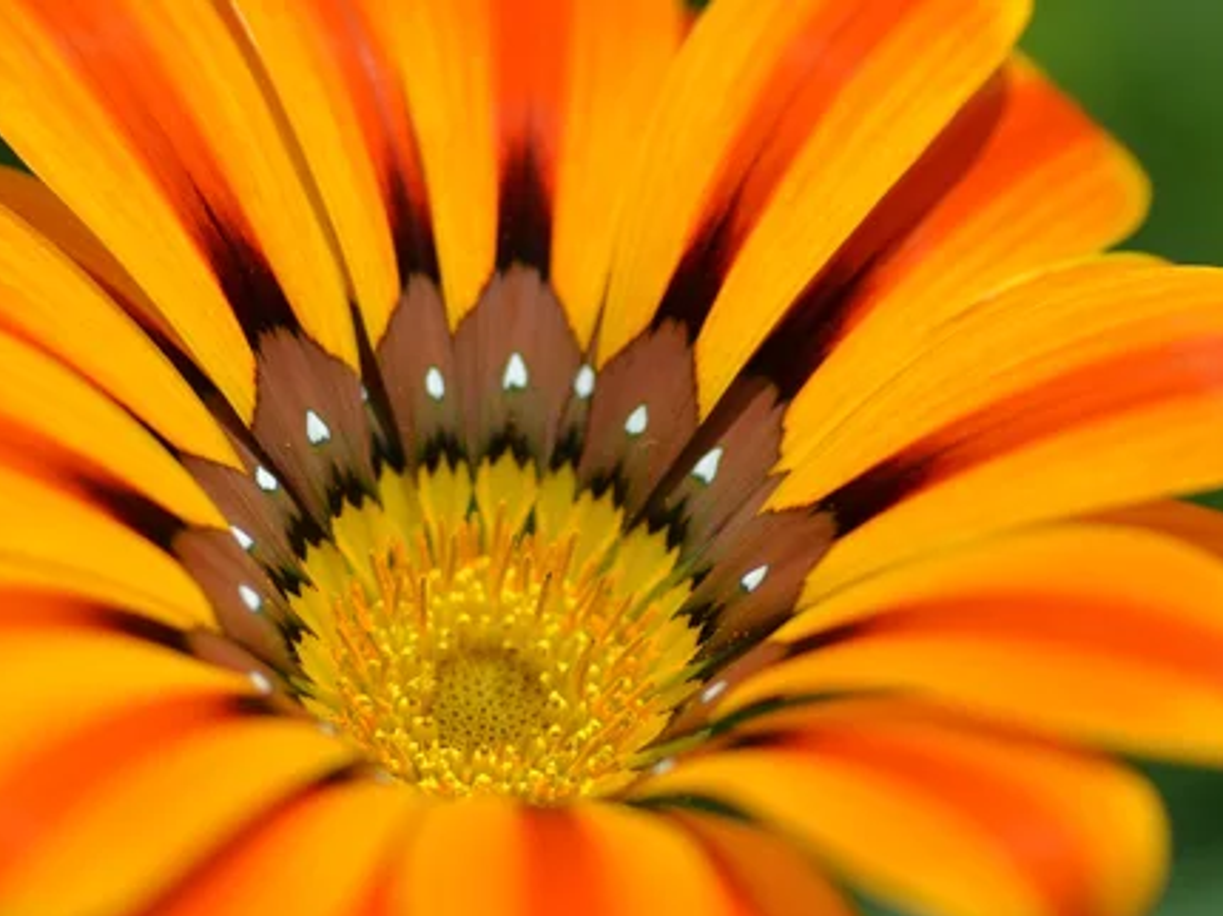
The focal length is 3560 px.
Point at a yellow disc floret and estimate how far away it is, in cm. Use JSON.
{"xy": [496, 632], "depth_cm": 18.4}
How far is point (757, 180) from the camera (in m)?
0.171
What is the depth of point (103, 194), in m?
0.161
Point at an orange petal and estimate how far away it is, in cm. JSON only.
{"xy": [1085, 408], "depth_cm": 15.6}
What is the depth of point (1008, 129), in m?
0.174
